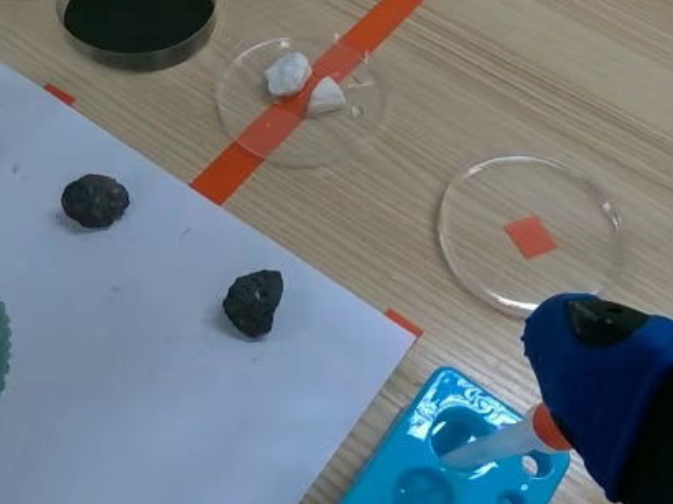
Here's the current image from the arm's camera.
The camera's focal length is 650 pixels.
What distance is there between the white paper at <124, 452> and pixel <45, 130> in m? Tell me briefly. -> The distance from the white paper at <124, 452> to pixel <45, 130> is 0.175 metres.
Is the white paper at <124, 452> more than 0.6 metres from where the picture was taken? Yes or no? -> No.
Guess how far pixel <428, 246> is from the lens. Answer in m. Tell me briefly. -> The estimated depth of pixel <428, 246> from the camera is 0.319 metres.
If I'm looking through this camera, how far away is pixel <649, 140> in m? Tell me briefly. -> From the viewpoint of this photo, pixel <649, 140> is 0.363 metres away.
Under 0.18 metres from the camera, pixel <135, 81>? Yes or no? -> No.
